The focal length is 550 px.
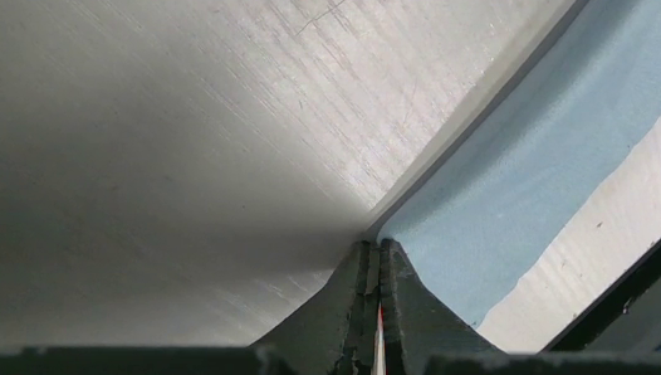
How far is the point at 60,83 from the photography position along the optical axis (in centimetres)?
10.3

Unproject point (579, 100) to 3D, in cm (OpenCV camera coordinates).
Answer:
(7.2, -2.5, 15.1)

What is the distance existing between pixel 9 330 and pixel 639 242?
0.703 ft

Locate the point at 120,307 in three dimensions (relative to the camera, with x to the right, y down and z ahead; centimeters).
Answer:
(-4.8, 2.8, 13.0)

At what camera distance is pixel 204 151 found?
0.392 ft

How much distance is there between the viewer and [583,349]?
254 mm

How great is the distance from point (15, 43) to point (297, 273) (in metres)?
0.08

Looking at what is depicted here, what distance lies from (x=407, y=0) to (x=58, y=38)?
6.9 cm

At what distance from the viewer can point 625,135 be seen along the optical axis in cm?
17.1

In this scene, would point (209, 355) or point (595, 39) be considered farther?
point (595, 39)

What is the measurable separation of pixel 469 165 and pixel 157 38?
0.281ft

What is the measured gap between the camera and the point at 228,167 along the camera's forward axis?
0.405 ft

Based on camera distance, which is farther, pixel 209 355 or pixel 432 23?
pixel 432 23

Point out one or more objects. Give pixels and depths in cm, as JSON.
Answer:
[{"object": "cloth", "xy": [587, 120], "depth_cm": 15.8}, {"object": "curved white sheet", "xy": [161, 69], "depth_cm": 10.8}]

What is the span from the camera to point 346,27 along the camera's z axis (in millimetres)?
118

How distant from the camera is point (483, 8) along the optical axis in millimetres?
129

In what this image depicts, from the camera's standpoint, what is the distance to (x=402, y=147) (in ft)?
0.46

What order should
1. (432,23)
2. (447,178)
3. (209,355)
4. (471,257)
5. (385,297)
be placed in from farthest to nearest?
(471,257), (447,178), (432,23), (385,297), (209,355)
